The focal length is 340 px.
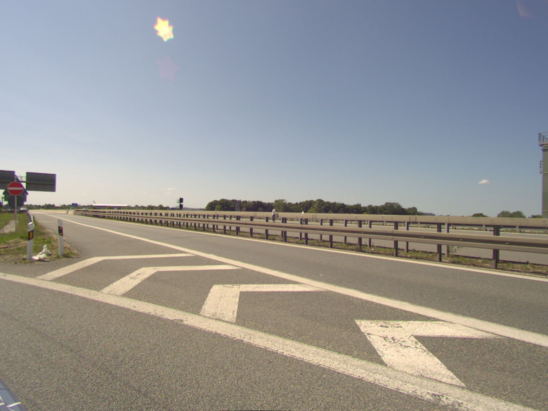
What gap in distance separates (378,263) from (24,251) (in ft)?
35.5

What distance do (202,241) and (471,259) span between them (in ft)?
30.1

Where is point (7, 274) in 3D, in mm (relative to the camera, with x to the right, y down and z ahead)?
(-6058, 1512, 7469)

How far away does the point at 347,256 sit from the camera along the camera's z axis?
9783 millimetres

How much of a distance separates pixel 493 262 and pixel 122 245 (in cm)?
1166

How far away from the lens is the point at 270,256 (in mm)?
9645

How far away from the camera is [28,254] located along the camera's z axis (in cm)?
1024

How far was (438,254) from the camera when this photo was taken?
1095 centimetres

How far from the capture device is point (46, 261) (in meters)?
9.01

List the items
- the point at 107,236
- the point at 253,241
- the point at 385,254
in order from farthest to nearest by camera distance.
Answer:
the point at 107,236, the point at 253,241, the point at 385,254

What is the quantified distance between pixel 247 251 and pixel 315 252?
213 cm

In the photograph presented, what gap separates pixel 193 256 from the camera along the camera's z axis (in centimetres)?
953

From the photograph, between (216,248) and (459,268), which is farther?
(216,248)

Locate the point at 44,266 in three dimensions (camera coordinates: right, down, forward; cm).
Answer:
(-582, 149, 838)

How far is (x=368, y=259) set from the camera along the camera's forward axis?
30.4 ft

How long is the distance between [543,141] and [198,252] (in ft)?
138

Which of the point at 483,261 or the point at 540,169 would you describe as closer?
the point at 483,261

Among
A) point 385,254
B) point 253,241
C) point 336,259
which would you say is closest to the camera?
point 336,259

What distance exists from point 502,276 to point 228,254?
6.49 m

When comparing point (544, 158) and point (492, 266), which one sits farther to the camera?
point (544, 158)

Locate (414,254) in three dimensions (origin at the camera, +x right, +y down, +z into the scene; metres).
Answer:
(4.32, 1.48, 10.76)

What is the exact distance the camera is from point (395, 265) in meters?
8.25

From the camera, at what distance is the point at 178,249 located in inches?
433
